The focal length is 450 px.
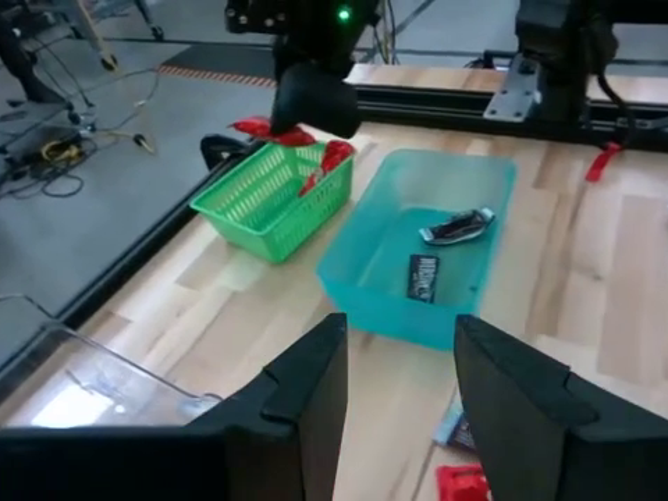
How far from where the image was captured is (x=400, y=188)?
469 mm

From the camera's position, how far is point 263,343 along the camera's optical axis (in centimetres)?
39.6

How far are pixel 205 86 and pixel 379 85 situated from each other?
9.041ft

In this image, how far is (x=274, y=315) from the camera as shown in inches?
16.37

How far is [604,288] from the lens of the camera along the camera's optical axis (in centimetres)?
36.1

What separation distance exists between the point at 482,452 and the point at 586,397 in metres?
0.030

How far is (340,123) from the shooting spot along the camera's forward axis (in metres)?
0.335

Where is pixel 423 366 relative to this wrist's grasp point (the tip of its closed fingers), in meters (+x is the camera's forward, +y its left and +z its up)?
(0.238, -0.053, -0.070)

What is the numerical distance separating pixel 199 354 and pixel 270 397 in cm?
36.0

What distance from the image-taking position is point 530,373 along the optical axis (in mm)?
72

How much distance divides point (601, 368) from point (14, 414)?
47.5cm

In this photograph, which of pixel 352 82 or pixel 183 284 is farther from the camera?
pixel 352 82

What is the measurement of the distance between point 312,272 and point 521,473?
380 millimetres

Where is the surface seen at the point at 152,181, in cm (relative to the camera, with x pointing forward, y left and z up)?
(235.4, 92.2, 35.1)

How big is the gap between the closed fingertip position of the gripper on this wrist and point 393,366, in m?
0.255

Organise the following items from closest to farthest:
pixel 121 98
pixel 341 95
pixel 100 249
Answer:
pixel 341 95 < pixel 100 249 < pixel 121 98

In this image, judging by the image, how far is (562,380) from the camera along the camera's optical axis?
6.9 centimetres

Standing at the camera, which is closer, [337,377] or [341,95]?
[337,377]

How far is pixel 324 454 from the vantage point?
0.244 ft

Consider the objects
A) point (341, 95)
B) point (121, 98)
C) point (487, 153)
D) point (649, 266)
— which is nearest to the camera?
point (341, 95)

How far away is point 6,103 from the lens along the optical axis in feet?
10.874

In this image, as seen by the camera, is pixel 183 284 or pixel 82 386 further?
pixel 183 284

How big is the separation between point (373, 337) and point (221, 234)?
21.2 centimetres

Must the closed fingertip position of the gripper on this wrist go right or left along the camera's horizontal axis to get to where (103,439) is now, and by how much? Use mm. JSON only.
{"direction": "left", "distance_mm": 35}

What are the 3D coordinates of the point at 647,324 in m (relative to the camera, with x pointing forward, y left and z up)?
(0.330, -0.242, -0.057)

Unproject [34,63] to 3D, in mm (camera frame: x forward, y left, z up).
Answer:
(3369, 2158, 1350)

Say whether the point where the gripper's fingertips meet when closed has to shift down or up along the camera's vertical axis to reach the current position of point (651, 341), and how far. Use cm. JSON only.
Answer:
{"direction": "down", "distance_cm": 4.8}
